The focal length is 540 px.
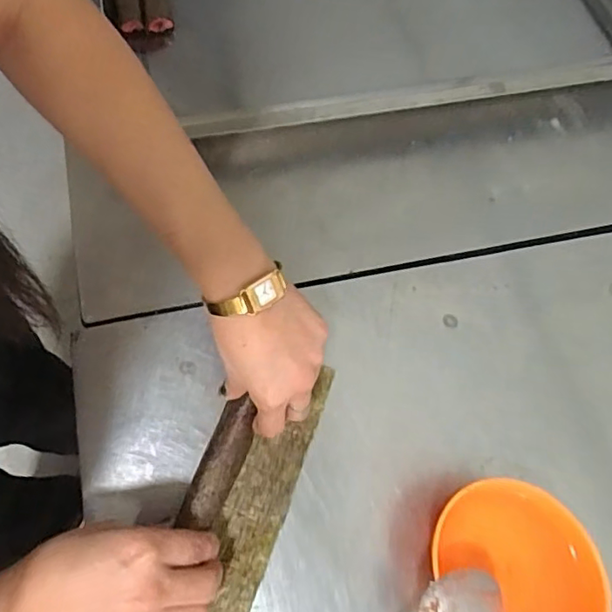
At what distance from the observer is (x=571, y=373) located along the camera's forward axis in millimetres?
500

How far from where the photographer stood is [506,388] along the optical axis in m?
0.493

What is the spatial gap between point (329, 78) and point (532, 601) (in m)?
0.478

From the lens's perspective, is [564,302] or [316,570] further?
[564,302]

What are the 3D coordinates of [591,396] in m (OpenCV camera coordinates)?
(0.212, 0.062, 0.498)

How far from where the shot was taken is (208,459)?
413 millimetres

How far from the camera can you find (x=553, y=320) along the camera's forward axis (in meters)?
0.511

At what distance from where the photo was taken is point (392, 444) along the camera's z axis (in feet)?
1.554

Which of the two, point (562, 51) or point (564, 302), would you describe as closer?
point (564, 302)

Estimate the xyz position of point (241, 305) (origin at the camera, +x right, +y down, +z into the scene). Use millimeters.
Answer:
(-43, -2, 344)

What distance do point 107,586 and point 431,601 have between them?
0.201 metres

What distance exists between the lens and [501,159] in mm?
557

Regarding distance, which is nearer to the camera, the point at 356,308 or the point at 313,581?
the point at 313,581

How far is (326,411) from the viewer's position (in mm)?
463

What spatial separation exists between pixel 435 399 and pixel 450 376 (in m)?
0.023

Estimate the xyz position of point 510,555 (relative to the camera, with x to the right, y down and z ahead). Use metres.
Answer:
(0.126, 0.158, 0.433)

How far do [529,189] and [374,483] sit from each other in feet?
0.992

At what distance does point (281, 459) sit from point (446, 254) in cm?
22.7

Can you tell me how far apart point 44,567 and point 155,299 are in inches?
8.36

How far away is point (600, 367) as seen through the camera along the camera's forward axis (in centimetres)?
50.7

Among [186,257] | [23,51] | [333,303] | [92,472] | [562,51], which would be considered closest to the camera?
[23,51]

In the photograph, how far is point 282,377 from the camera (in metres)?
0.365

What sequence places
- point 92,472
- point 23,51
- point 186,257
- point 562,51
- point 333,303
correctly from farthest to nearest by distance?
point 562,51, point 333,303, point 92,472, point 186,257, point 23,51
